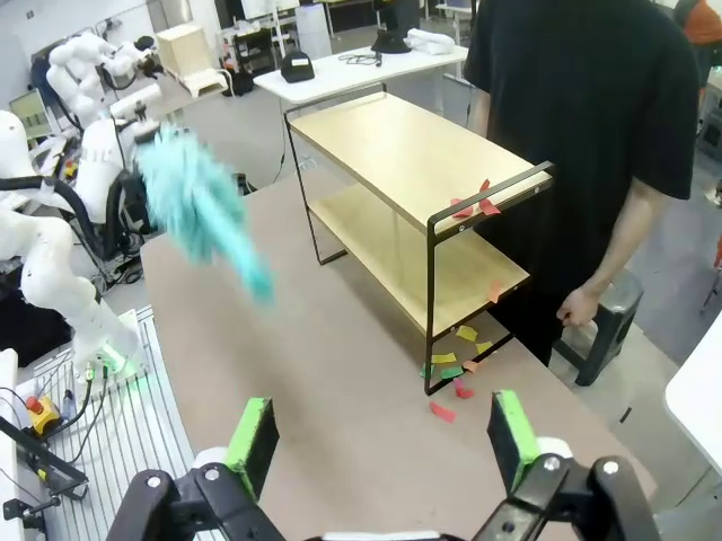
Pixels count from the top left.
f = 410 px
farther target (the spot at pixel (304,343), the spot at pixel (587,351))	The spot at pixel (587,351)
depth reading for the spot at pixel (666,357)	147.7 centimeters
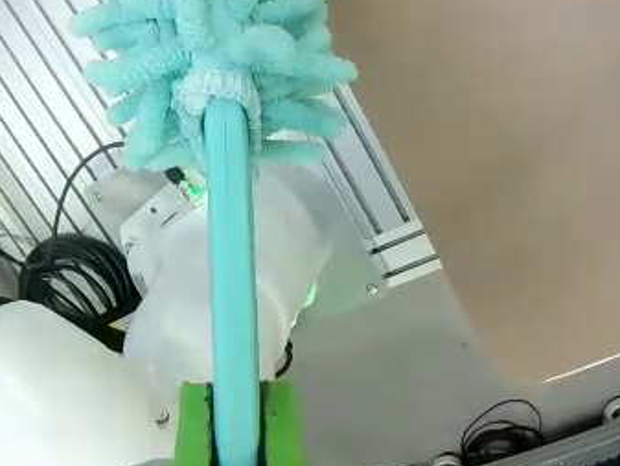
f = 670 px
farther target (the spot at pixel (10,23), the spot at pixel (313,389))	The spot at pixel (313,389)
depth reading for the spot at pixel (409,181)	46.4 centimeters
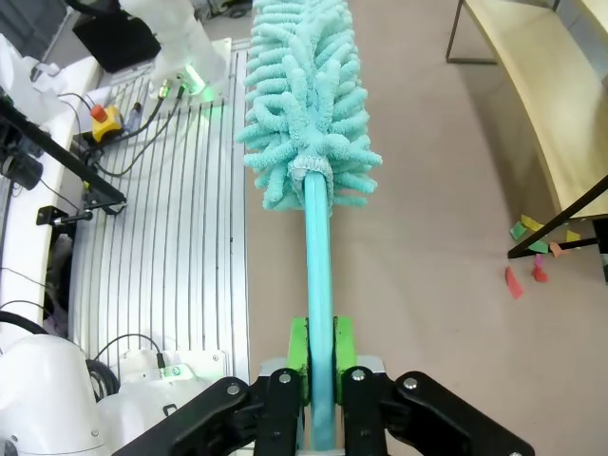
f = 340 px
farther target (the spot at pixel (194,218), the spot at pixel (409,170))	The spot at pixel (194,218)
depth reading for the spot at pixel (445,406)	8.7 centimeters
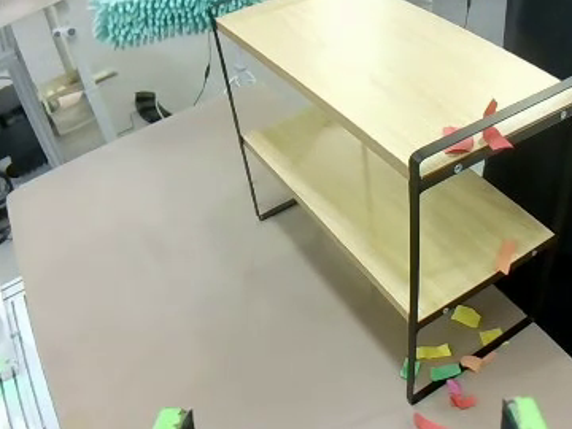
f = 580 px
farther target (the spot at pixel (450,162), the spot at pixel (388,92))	The spot at pixel (388,92)
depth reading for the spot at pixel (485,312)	72.1 centimeters
